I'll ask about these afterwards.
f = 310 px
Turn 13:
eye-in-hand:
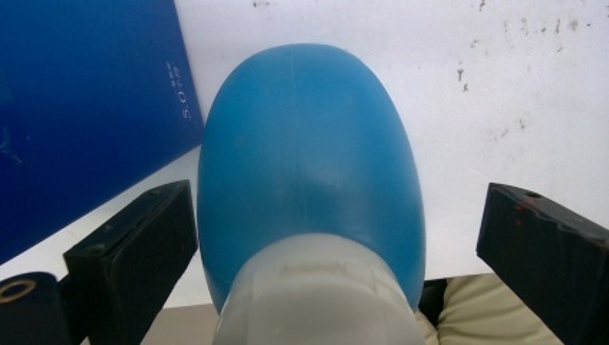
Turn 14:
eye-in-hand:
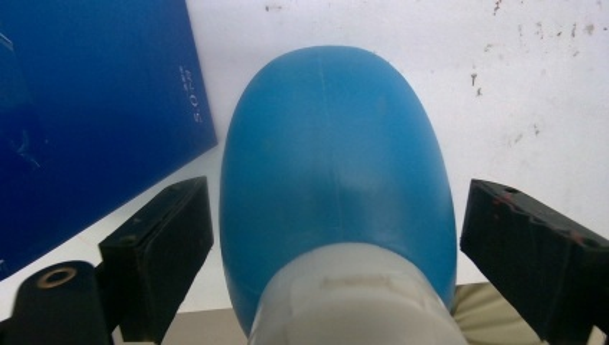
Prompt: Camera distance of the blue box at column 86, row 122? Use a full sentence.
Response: The camera is 0.095 m from the blue box at column 86, row 122.

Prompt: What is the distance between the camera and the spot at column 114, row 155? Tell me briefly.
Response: The spot at column 114, row 155 sits about 0.105 m away.

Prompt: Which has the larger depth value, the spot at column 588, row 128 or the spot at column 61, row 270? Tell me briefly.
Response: Farther: the spot at column 588, row 128

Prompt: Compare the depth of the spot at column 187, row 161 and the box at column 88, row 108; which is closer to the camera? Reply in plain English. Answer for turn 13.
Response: The box at column 88, row 108, by the look of it.

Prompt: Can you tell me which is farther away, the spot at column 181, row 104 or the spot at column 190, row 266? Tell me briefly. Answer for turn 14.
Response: The spot at column 181, row 104, by depth.

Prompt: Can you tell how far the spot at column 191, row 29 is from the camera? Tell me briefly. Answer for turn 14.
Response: It's 0.198 m away.

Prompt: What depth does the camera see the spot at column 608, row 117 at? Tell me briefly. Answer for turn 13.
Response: Close to 0.227 m.

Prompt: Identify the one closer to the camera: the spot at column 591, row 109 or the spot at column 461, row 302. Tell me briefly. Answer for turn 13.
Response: The closer one is the spot at column 591, row 109.

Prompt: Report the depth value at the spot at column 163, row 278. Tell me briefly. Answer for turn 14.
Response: Close to 0.070 m.

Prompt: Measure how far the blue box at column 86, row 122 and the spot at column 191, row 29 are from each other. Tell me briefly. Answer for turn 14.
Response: Roughly 0.129 m.

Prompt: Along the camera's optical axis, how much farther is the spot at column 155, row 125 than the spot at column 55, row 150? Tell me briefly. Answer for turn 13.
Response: About 0.061 m further away.

